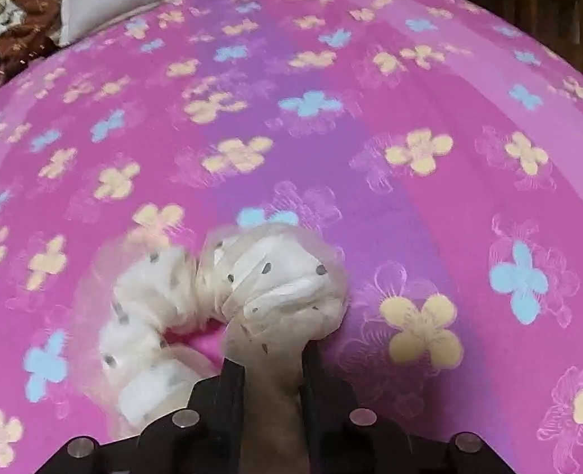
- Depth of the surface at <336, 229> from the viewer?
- 17.7cm
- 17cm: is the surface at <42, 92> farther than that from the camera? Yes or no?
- yes
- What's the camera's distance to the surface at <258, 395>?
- 9.6cm
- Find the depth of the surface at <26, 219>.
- 21.8cm
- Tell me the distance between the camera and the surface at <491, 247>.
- 15.9cm
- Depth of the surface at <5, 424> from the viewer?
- 12.3cm
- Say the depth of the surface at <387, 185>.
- 19.0cm
